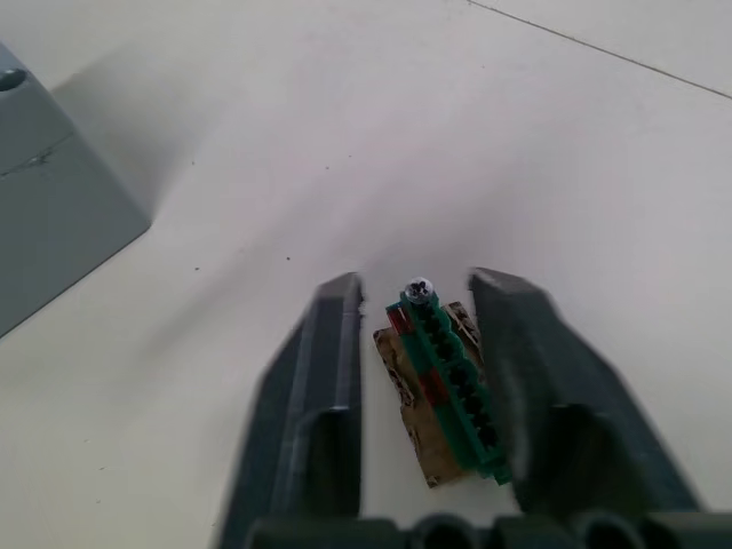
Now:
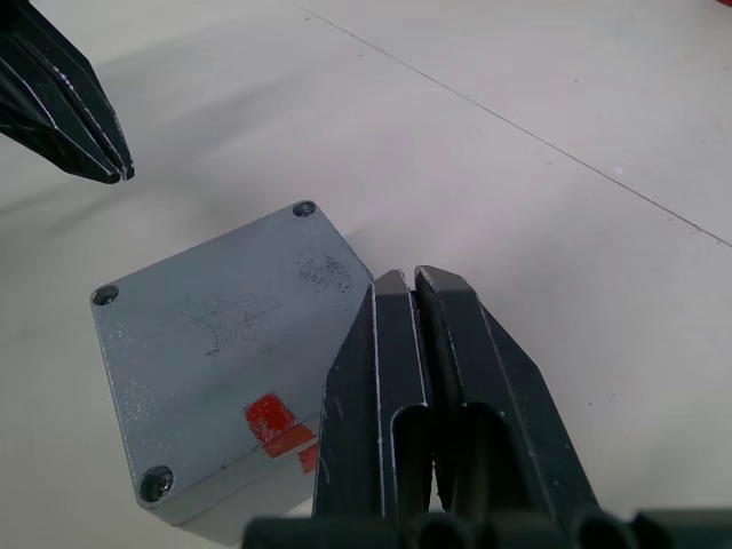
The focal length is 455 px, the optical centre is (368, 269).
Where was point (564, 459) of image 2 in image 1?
on the gripper
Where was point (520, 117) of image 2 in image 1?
out of view
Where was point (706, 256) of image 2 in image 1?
[454, 18]
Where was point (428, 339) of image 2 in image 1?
on the gripper
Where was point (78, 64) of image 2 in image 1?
moved
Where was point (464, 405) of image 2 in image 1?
on the gripper
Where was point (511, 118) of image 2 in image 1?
out of view
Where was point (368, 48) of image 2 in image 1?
out of view
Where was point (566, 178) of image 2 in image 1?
out of view
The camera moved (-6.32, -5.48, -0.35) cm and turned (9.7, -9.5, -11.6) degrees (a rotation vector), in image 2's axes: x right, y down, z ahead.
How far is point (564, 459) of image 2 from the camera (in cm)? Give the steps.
Same point in image 1: it moves with the camera, so can't triangulate
Depth by eye ≈ 5.8 cm
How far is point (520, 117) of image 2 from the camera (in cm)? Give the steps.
Same point in image 1: out of view, so can't triangulate
Depth by eye ≈ 28.0 cm
